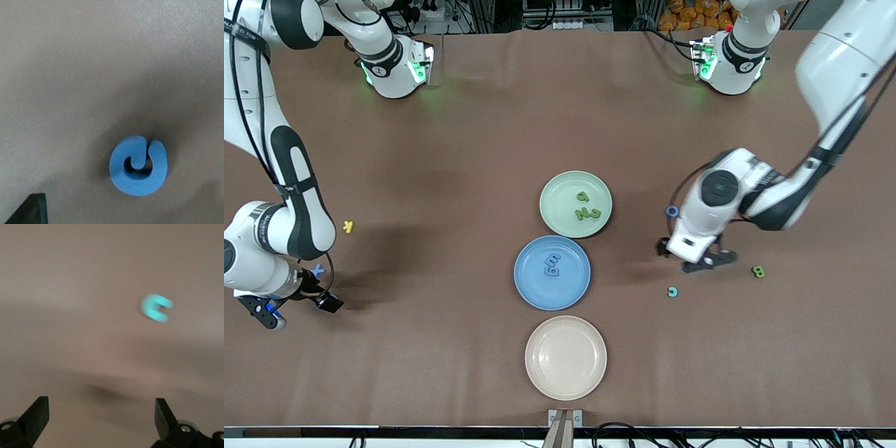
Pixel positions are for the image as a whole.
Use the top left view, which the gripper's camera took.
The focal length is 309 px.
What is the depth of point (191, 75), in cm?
16.5
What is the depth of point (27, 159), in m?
0.171
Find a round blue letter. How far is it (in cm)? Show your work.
Location: (138, 165)
Edge pixels: (138, 135), (138, 195)
Size in pixels = 195 - 135 = 60 px
Real size ≈ 3.3 cm
Distance from the camera = focal length · real size / size in pixels = 309 · 3.3 / 60 = 17.0 cm
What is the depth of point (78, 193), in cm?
17.3
